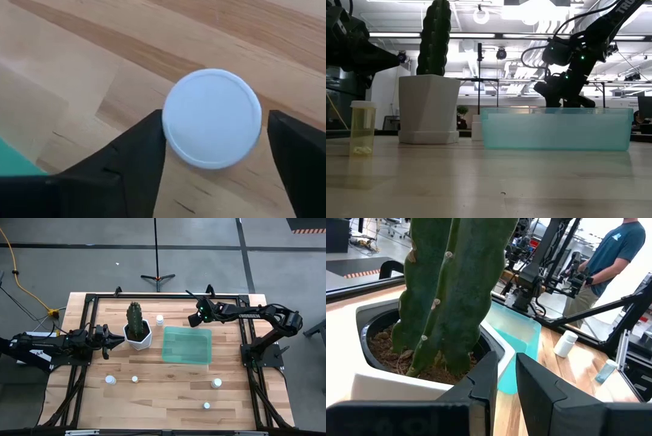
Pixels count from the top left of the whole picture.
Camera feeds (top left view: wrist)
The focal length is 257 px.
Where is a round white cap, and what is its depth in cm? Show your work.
Location: (175, 140)
Edges: (211, 68), (211, 168)
Span in pixels = 168 - 68 = 100 px
Actual span ≈ 3.6 cm
Distance = focal length · actual span / span in pixels = 257 · 3.6 / 100 = 9.3 cm
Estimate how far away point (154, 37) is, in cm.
17.2
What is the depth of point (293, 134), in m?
0.083
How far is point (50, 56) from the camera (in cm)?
18.2
